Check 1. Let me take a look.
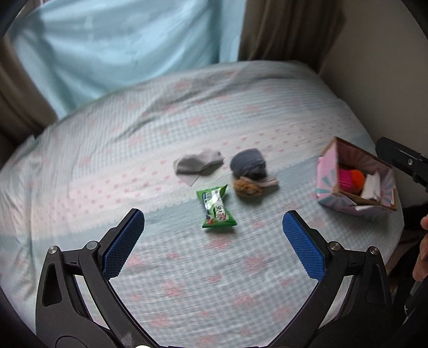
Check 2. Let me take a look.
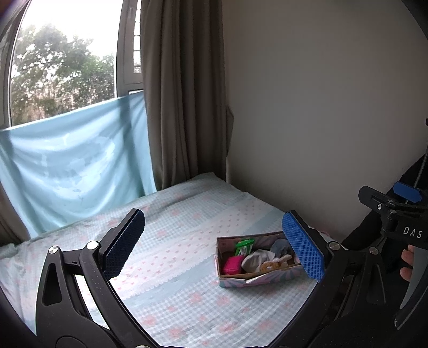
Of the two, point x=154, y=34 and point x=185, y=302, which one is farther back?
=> point x=154, y=34
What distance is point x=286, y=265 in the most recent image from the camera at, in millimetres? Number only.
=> 508
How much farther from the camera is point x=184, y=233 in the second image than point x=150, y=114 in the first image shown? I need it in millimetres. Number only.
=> 202
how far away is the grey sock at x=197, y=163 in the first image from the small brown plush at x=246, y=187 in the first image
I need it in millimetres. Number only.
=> 135
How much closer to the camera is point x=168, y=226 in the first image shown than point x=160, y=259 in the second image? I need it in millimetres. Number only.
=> 216
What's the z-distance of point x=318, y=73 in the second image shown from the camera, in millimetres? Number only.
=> 592
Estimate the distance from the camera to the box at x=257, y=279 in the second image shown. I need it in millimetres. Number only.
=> 443
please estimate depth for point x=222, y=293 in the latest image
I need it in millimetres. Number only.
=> 454
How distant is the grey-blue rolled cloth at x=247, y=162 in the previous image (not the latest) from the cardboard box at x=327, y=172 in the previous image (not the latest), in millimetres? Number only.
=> 240
